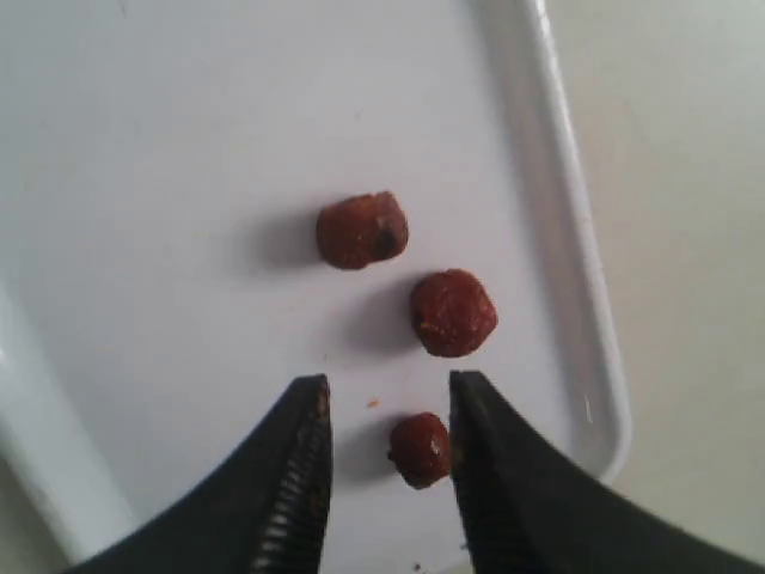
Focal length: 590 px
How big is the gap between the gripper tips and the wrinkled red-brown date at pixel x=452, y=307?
The gap is 2.6 in.
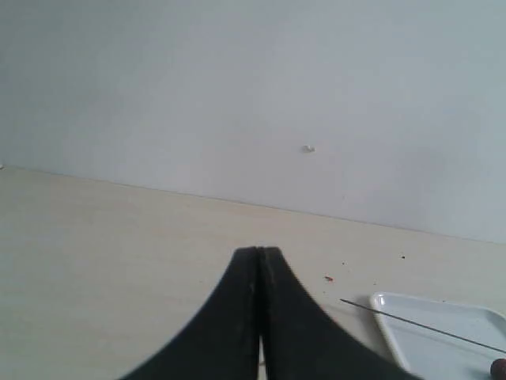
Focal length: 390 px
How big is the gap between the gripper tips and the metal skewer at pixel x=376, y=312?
The gap is 16.5 in.
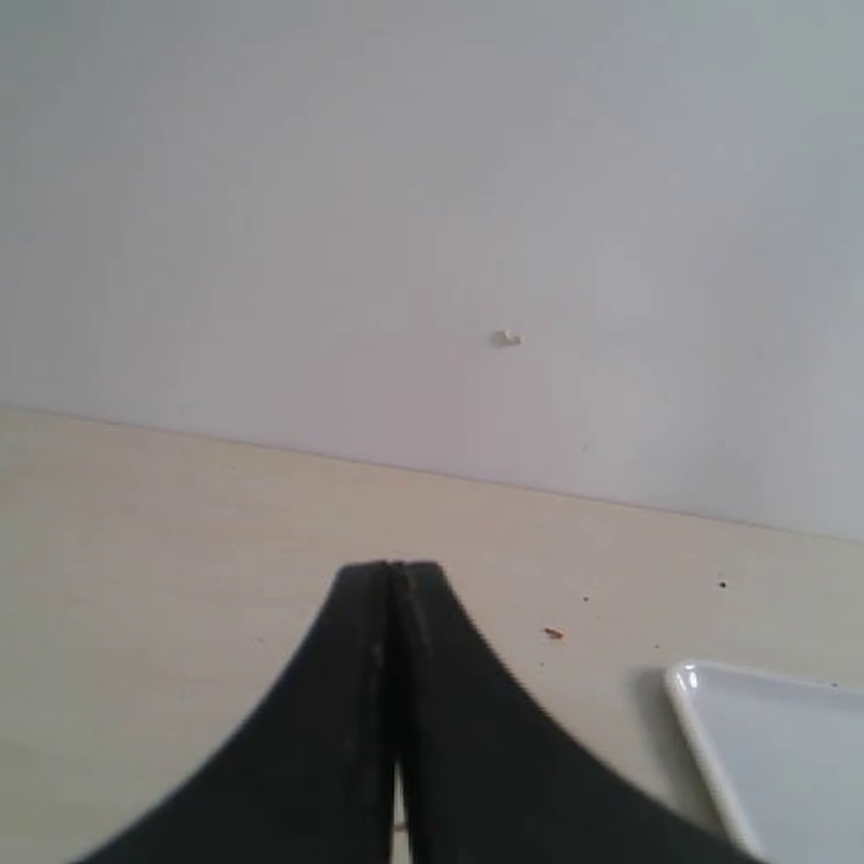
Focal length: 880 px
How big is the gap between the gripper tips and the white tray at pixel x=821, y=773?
The gap is 17.5 in.
